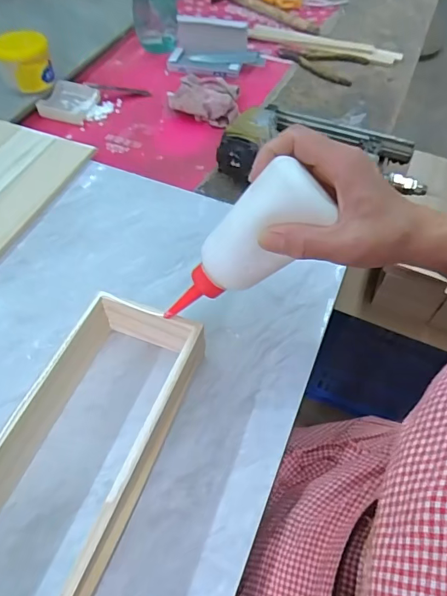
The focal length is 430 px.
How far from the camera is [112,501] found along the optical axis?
280 mm

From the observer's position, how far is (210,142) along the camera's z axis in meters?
0.61

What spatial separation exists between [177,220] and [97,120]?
0.909 feet

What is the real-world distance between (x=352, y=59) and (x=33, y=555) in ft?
2.78

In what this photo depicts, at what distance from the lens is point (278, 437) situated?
1.202ft

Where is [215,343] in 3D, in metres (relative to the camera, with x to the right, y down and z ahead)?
(-0.008, 0.044, 0.410)

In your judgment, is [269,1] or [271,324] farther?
[269,1]

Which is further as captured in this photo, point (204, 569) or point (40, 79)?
point (40, 79)

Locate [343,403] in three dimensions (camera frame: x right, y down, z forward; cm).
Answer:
(29.2, 25.7, 104.2)

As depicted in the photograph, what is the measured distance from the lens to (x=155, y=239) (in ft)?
1.61

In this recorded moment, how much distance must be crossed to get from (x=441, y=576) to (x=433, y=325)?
67.1 centimetres

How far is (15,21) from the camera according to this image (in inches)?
30.64

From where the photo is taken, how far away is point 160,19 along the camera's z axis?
78.9cm

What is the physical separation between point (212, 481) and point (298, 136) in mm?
268

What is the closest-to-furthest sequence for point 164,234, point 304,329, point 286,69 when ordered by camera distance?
point 304,329, point 164,234, point 286,69

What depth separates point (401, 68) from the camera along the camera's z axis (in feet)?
2.43

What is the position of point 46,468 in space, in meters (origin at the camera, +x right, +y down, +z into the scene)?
(-0.142, 0.137, 0.344)

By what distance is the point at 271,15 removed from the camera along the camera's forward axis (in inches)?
33.61

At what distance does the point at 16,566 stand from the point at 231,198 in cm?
44.2

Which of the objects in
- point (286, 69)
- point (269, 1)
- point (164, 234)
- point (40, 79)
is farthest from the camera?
point (269, 1)

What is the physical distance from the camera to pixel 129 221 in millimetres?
506

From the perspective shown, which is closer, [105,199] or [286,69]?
[105,199]

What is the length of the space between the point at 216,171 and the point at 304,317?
239 millimetres
